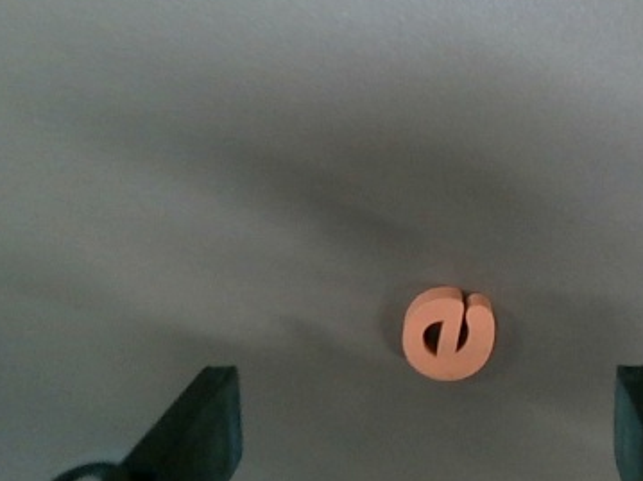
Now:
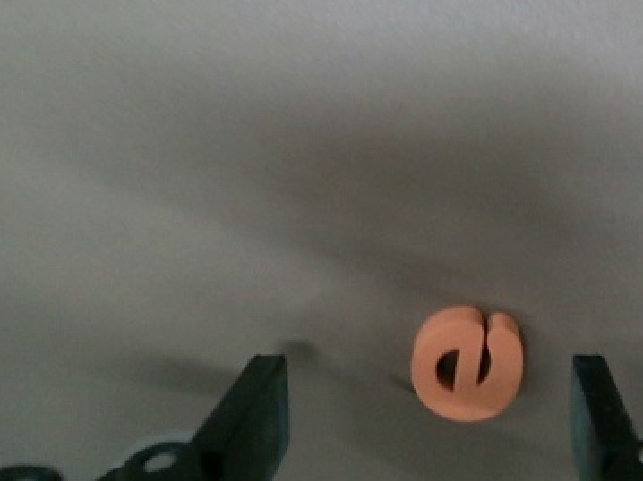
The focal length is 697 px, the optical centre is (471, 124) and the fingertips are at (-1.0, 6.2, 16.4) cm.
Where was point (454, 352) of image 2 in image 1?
[438, 323]
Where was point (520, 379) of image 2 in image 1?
[491, 347]
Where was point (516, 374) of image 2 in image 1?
[488, 343]
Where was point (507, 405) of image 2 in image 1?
[480, 368]
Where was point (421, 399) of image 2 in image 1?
[410, 362]
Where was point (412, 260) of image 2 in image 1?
[405, 245]
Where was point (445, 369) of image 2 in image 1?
[430, 337]
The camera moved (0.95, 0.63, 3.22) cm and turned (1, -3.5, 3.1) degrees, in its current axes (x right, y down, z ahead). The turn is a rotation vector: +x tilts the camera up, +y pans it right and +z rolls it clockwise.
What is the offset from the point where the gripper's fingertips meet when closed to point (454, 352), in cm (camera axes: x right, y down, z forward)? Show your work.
Match in image 1: (438, 323)
Lens distortion: small
Corrected for the turn = (438, 323) rotated by (-1, 3.5, -3.1) degrees = (492, 336)
Disparity in x = 492 - 454 = 38 px
Pixels from centre = 492 - 471 = 21 px
Depth = (focal length · move right - pixels from centre · move ahead) / disparity = (697 · 0.95 - 21 · 3.22) / 38 = (662.15 - 67.62) / 38 = 594.53 / 38 = 15.6 cm
Right of the camera = (x - centre x) · depth / focal length = (454 - 471) · 15.6 / 697 = -0.4 cm
Down from the camera = (y - centre y) · depth / focal length = (352 - 124) · 15.6 / 697 = 5.1 cm
From the fingertips = (right, down, depth) - fingertips = (-0.4, 5.1, 15.6) - (-1.0, 6.2, 16.4) = (0.6, -1.1, -0.8) cm
Between the fingers? maybe
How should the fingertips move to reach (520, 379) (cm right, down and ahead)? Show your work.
Match in image 1: (491, 347)
Lens distortion: small
Corrected for the turn = (491, 347) rotated by (-1, 3.5, -3.1) degrees = (546, 359)
Disparity in x = 546 - 520 = 26 px
Pixels from centre = 546 - 471 = 75 px
Depth = (focal length · move right - pixels from centre · move ahead) / disparity = (697 · 0.95 - 75 · 3.22) / 26 = (662.15 - 241.5) / 26 = 420.65 / 26 = 16.2 cm
Right of the camera = (x - centre x) · depth / focal length = (520 - 471) · 16.2 / 697 = 1.1 cm
Down from the camera = (y - centre y) · depth / focal length = (379 - 124) · 16.2 / 697 = 5.9 cm
From the fingertips = (right, down, depth) - fingertips = (1.1, 5.9, 16.2) - (-1.0, 6.2, 16.4) = (2.1, -0.3, -0.2) cm
Between the fingers? maybe
